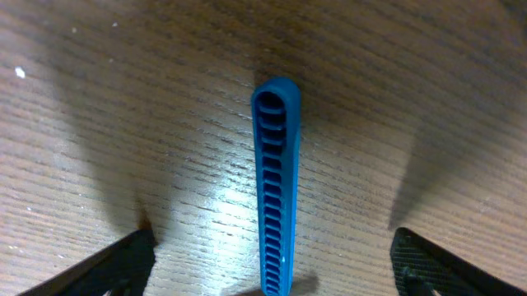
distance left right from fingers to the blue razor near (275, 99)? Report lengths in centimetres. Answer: 0.3 cm to the right.
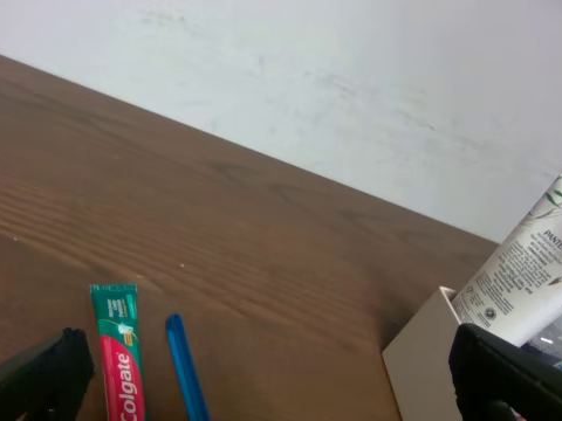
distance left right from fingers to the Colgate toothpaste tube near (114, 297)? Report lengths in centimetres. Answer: 11.0 cm to the left.
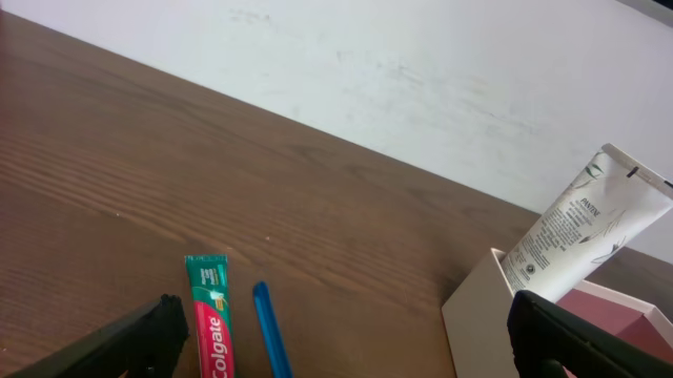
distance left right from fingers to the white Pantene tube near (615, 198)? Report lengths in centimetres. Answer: 19.8 cm to the right.
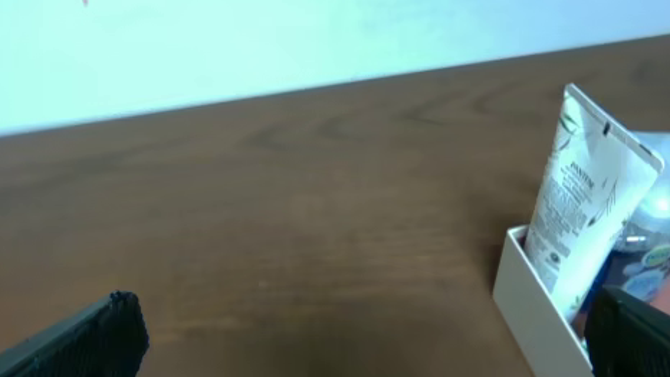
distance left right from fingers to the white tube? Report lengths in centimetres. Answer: 13.7 cm to the right.
